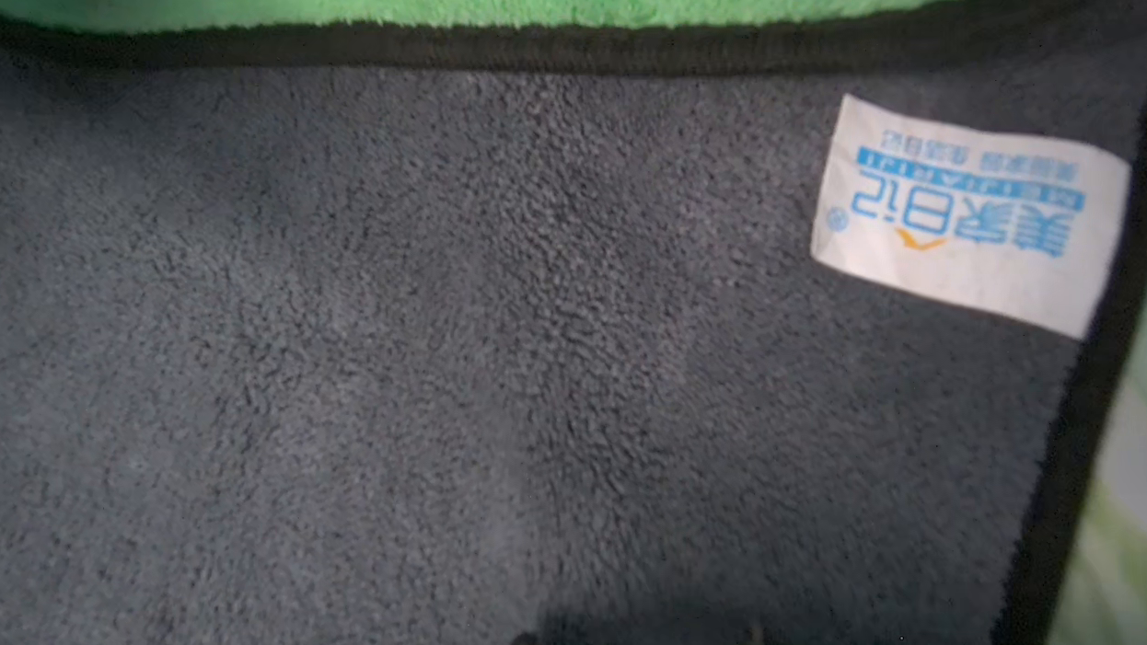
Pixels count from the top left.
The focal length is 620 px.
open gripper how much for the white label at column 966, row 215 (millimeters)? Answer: Approximately 26 mm.
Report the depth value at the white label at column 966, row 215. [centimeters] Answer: Approximately 9.8 cm.
